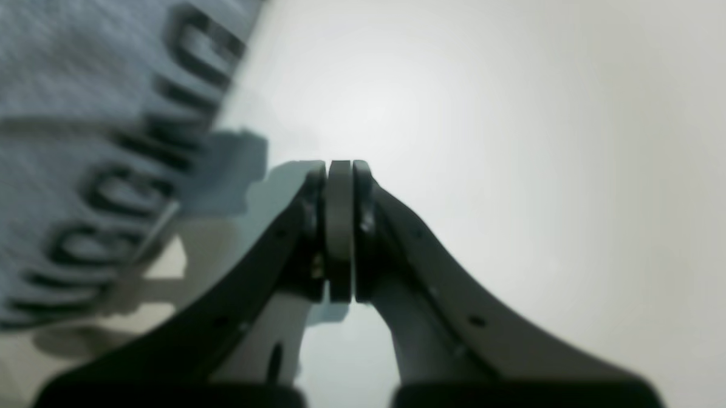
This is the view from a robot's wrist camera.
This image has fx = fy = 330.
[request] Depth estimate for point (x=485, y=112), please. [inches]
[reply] Approx. 5.9in
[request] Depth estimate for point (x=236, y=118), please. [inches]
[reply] Approx. 5.4in
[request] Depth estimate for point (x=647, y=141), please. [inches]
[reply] Approx. 6.6in
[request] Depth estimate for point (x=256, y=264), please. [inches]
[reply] Approx. 2.8in
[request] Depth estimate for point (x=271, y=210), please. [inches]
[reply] Approx. 5.8in
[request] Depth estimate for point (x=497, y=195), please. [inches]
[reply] Approx. 6.4in
